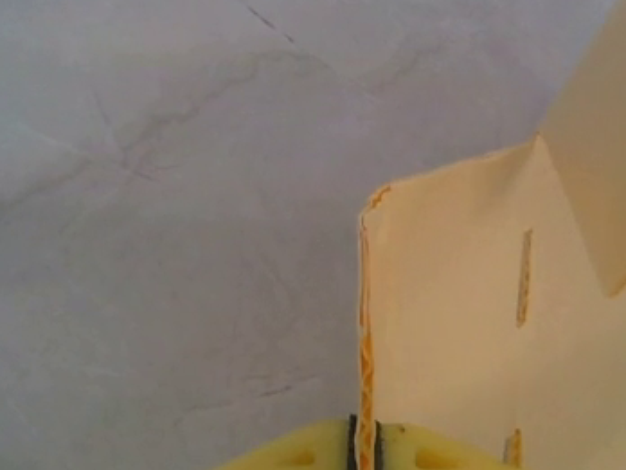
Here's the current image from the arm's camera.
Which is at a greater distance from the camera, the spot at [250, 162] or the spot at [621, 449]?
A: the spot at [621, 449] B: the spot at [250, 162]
B

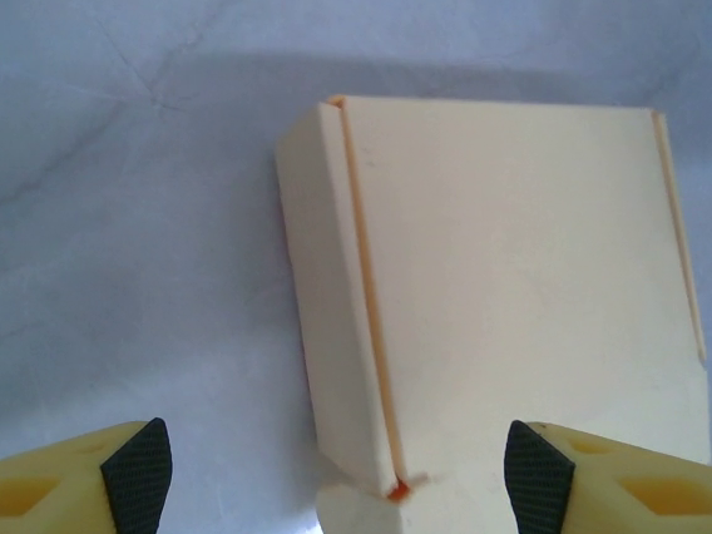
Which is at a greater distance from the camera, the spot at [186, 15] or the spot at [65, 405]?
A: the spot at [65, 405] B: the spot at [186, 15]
B

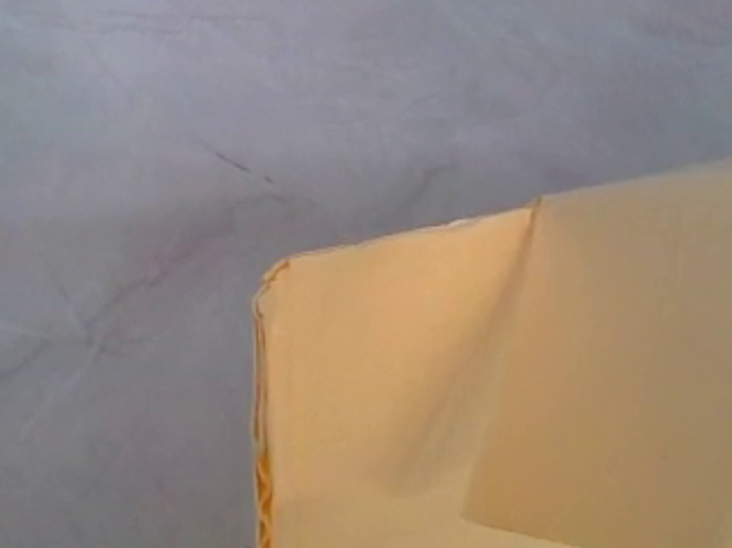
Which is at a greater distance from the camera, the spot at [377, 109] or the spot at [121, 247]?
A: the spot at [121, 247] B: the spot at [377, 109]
B

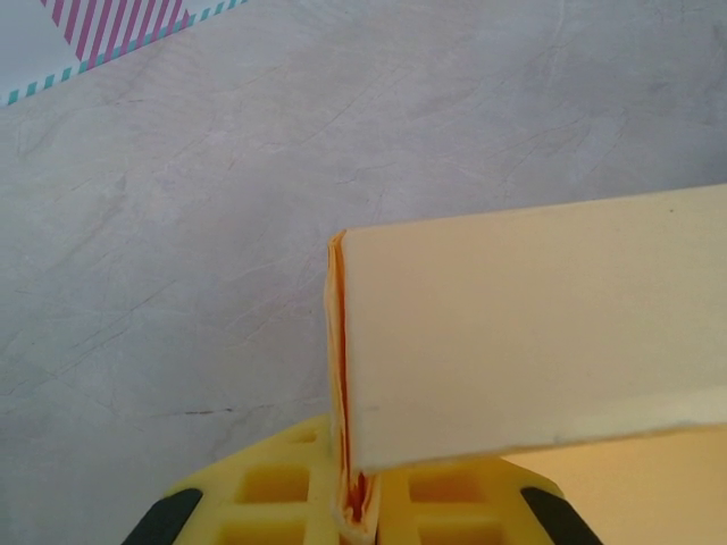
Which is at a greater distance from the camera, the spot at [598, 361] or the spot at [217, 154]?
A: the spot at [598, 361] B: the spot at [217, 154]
B

